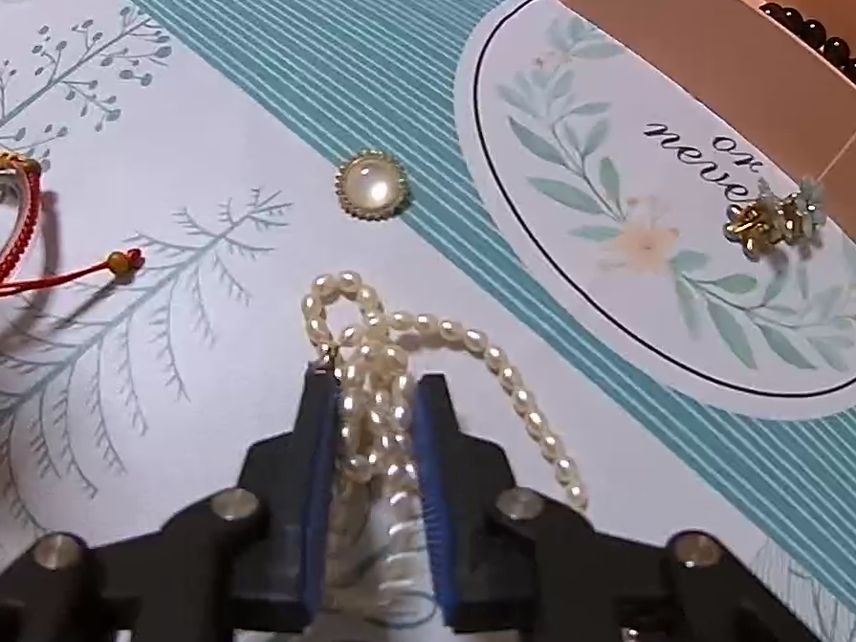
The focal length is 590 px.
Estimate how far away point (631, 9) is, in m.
0.20
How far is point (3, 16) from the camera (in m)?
0.21
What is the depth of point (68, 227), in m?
0.15
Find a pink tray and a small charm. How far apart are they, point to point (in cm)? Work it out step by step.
Pink tray: at (703, 31), depth: about 17.8 cm
Small charm: at (373, 187), depth: about 16.0 cm
Offset across the image: about 13.4 cm
Depth offset = 17.8 - 16.0 = 1.8 cm
Distance = sqrt(offset across the image^2 + depth offset^2) = sqrt(13.4^2 + 1.8^2) = 13.5 cm
